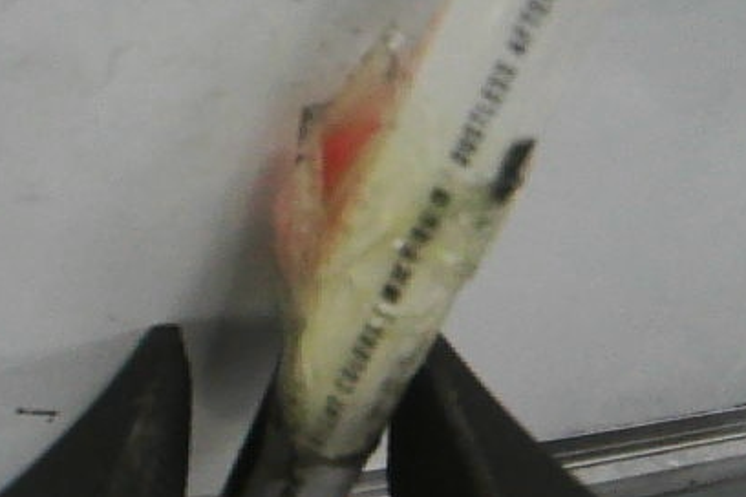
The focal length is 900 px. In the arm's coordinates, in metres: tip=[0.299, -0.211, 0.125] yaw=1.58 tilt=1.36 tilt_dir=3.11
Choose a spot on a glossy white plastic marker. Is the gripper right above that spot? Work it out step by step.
Glossy white plastic marker: at (410, 167)
Going straight down, the gripper lands at: (296, 391)
Error right in the image ≈ 0.001 m
Error up in the image ≈ -0.010 m (as if seen from straight overhead; perspective puts the point's pixel above the landing spot)
Image right, in the arm's axes = (cos(yaw), sin(yaw)) = (cos(1.58), sin(1.58)) = (-0.009, 1.000)
Image up, in the arm's axes = (-sin(yaw), cos(yaw)) = (-1.000, -0.009)
Move = error right · image right + error up · image up = 0.001 · (-0.009, 1.000) + (-0.010) · (-1.000, -0.009) = (0.010, 0.001) m
New position = tip + move = (0.299, -0.211) + (0.010, 0.001) = (0.309, -0.210) m
Distance to move = √(0.010² + 0.001²) = 0.010 m
Lined up (within 0.02 m)? 0.010 < 0.02, so yes
